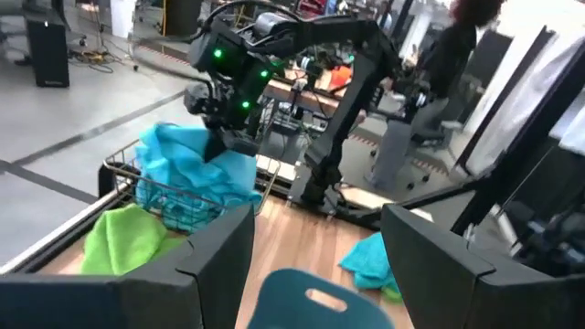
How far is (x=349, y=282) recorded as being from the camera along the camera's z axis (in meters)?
0.59

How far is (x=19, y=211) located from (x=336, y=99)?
1.82m

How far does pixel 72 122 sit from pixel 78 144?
1.155 feet

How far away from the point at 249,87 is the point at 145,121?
2633mm

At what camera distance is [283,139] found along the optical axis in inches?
110.46

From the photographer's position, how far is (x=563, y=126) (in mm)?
2664

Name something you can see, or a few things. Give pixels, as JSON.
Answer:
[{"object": "wire-mesh basket", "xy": [178, 196]}]

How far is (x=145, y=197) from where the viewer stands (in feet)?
1.74

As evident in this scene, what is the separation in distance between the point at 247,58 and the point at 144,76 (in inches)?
149.94

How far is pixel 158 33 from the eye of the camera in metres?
5.38

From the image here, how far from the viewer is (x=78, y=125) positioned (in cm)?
236.6

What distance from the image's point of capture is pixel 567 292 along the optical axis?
0.04 meters

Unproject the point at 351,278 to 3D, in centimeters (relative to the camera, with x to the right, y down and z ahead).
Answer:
(11.6, 22.6, 60.0)

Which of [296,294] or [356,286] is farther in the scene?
[356,286]

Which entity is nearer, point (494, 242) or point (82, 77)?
point (494, 242)

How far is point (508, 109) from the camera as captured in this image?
10.947ft

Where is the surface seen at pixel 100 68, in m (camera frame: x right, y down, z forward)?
(-2.346, -1.195, 3.537)

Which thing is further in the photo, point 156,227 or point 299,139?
point 299,139
